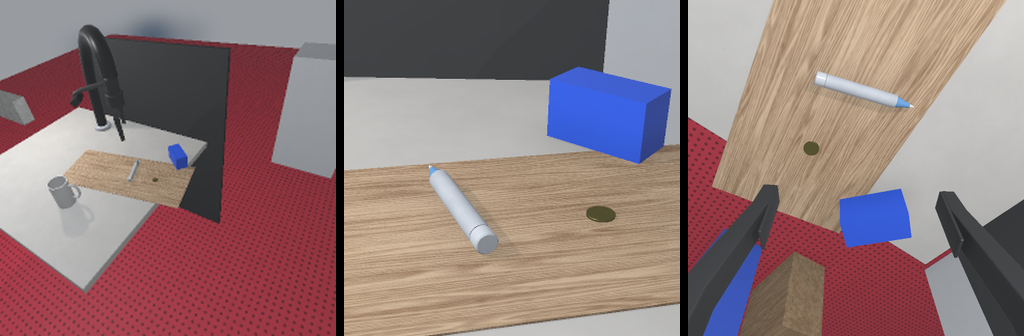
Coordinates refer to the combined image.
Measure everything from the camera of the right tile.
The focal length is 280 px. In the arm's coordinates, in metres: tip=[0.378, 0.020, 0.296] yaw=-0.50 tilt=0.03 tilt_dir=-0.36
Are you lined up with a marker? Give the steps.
Marker: pixel (859, 90)
Going straight down, the gripper lands at: (847, 94)
Gap right in the picture ≈ 0.015 m
Gap up in the picture ≈ 0.005 m
Picture right, in the arm's axes = (cos(yaw), sin(yaw)) = (cos(-0.50), sin(-0.50)) = (0.878, -0.479)
Picture up, in the arm's axes = (-sin(yaw), cos(yaw)) = (0.479, 0.878)
Move = gap right * picture right + gap up * picture up = 0.015 * (0.878, -0.479) + 0.005 * (0.479, 0.878) = (0.016, -0.003) m
New position = tip + move = (0.378, 0.020) + (0.016, -0.003) = (0.394, 0.017) m
Distance to move = sqrt(0.016^2 + (-0.003)^2) = 0.016 m
Lined up (within 0.02 m)? 0.016 < 0.02, so yes
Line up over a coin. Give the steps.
Coin: pixel (811, 148)
Going straight down, the gripper lands at: (847, 94)
Gap right in the picture ≈ -0.048 m
Gap up in the picture ≈ -0.085 m
Picture right, in the arm's axes = (cos(yaw), sin(yaw)) = (cos(-0.50), sin(-0.50)) = (0.878, -0.479)
Picture up, in the arm's axes = (-sin(yaw), cos(yaw)) = (0.479, 0.878)
Move = gap right * picture right + gap up * picture up = -0.048 * (0.878, -0.479) + (-0.085) * (0.479, 0.878) = (-0.083, -0.052) m
New position = tip + move = (0.378, 0.020) + (-0.083, -0.052) = (0.295, -0.032) m
Distance to move = sqrt((-0.083)^2 + (-0.052)^2) = 0.098 m
Already lined up (within 0.02 m)? 0.098 >= 0.02, so no
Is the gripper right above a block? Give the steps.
Block: pixel (874, 218)
Going straight down, the gripper lands at: (847, 94)
Gap right in the picture ≈ 0.043 m
Gap up in the picture ≈ -0.169 m
Picture right, in the arm's axes = (cos(yaw), sin(yaw)) = (cos(-0.50), sin(-0.50)) = (0.878, -0.479)
Picture up, in the arm's axes = (-sin(yaw), cos(yaw)) = (0.479, 0.878)
Move = gap right * picture right + gap up * picture up = 0.043 * (0.878, -0.479) + (-0.169) * (0.479, 0.878) = (-0.043, -0.169) m
New position = tip + move = (0.378, 0.020) + (-0.043, -0.169) = (0.335, -0.149) m
Distance to move = sqrt((-0.043)^2 + (-0.169)^2) = 0.174 m
Lined up (within 0.02 m)? 0.174 >= 0.02, so no
